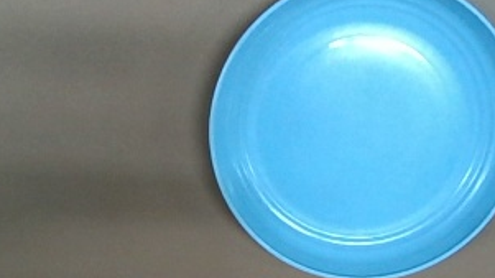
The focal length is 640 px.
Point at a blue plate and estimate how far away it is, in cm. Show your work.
Position in the image: (367, 122)
Opposite edges: (255, 238), (479, 14)
Span in the image = sqrt((479 - 255)**2 + (238 - 14)**2) = 317 px
Physical span ~ 19.7 cm
Distance = focal length * physical span / span in the image = 640 * 19.7 / 317 = 39.8 cm
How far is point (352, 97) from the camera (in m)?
0.41
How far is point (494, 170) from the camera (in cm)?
41.2
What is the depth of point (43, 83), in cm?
41.3
